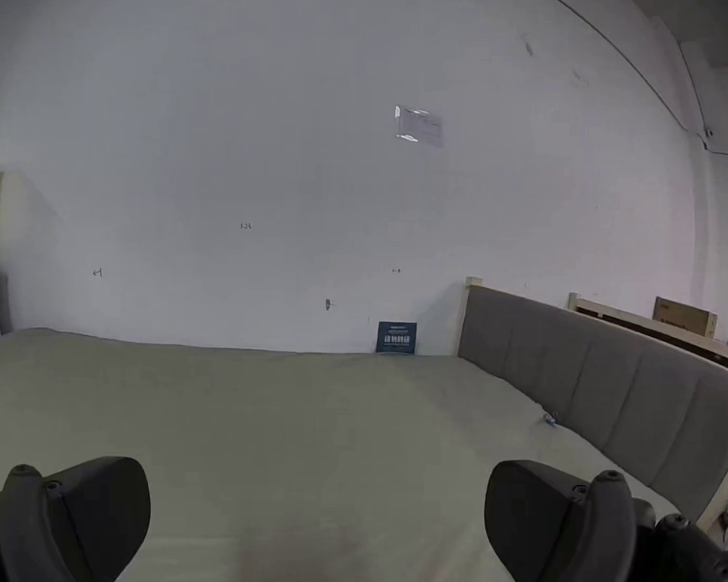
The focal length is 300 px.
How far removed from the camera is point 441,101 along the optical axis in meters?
1.185

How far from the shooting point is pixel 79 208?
83.0cm

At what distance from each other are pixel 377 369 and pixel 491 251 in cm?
79.4

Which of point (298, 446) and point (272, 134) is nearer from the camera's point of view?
point (298, 446)

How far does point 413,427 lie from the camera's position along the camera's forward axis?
0.663 meters

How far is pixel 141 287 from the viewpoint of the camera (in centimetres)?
96.3

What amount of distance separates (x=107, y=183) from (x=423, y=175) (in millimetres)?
1301

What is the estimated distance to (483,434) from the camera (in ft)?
2.079

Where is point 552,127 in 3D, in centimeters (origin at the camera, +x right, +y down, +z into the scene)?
(110.1, -93.9, 137.4)

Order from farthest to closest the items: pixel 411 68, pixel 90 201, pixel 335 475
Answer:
pixel 411 68
pixel 90 201
pixel 335 475

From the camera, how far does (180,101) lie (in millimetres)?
893

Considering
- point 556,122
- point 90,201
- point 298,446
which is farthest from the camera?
point 556,122

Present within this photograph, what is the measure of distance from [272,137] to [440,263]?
0.859 meters

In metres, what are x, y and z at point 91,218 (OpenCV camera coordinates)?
(-1.078, -0.324, 0.855)

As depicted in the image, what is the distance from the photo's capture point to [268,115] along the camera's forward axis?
3.304 feet

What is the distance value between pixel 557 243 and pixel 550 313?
91.2 cm

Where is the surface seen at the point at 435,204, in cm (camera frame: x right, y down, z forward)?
(30.9, -36.8, 124.7)

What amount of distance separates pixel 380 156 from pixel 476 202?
0.488 m

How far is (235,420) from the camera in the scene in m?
0.589

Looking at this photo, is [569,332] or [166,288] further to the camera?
[166,288]

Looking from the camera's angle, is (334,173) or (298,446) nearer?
(298,446)

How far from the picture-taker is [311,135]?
106.6cm

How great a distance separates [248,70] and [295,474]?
135.2 cm
